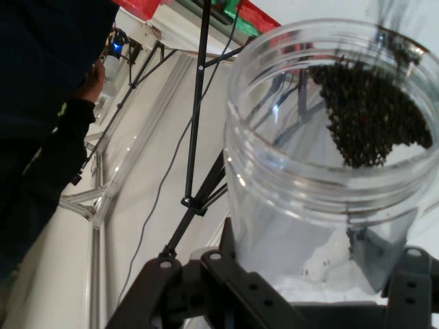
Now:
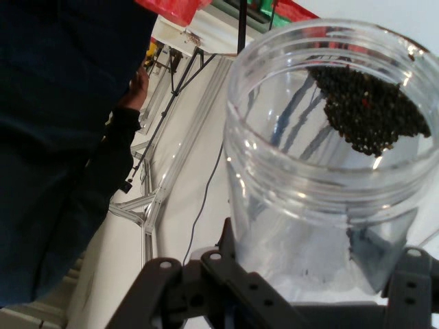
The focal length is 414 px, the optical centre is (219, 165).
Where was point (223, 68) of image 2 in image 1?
[183, 64]
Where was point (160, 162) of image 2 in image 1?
[113, 154]
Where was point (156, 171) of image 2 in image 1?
[108, 163]
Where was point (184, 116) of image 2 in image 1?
[141, 110]
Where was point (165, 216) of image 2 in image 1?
[116, 211]
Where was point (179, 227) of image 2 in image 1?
[129, 223]
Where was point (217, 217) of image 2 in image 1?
[172, 214]
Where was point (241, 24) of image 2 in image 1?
[204, 23]
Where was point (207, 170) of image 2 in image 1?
[162, 166]
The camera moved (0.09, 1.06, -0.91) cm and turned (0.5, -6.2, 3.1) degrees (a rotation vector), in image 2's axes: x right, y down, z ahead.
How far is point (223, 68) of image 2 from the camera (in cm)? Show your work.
Match in image 1: (183, 64)
Lens distortion: small
Without the rotation = (183, 64) rotated by (-0.5, 6.2, -3.1) degrees = (223, 69)
Shift in y = 69 - 68 = 1 px, too small to triangulate
Depth ≈ 309.0 cm
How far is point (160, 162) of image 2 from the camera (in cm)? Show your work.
Match in image 1: (113, 154)
Lens distortion: small
Without the rotation = (113, 154) rotated by (-0.5, 6.2, -3.1) degrees = (159, 162)
Shift in x = 159 - 160 = -1 px, too small to triangulate
Depth ≈ 376.1 cm
